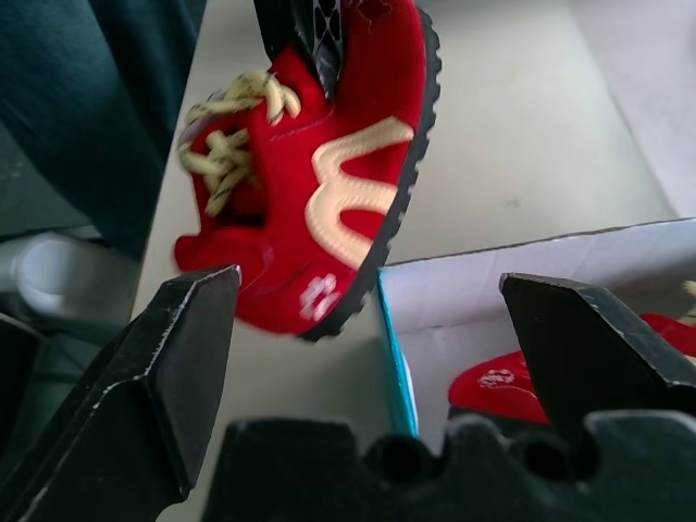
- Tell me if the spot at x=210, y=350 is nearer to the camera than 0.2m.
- yes
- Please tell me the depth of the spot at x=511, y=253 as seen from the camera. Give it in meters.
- about 0.207m
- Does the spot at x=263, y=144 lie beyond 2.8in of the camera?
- yes
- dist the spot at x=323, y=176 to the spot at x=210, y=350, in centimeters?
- about 8.9cm
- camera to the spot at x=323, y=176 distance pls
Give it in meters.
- about 0.153m
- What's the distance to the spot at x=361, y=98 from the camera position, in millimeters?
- about 168mm
